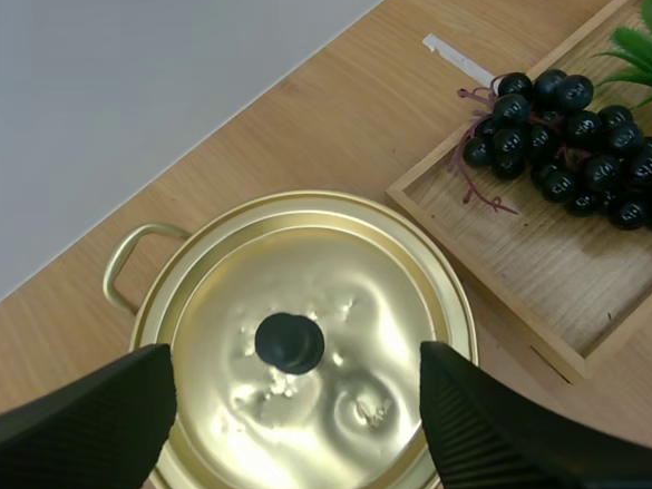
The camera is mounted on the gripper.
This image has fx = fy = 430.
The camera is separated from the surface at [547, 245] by 11 inches.
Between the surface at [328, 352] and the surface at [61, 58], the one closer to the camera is the surface at [328, 352].
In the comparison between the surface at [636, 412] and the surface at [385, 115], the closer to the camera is the surface at [636, 412].
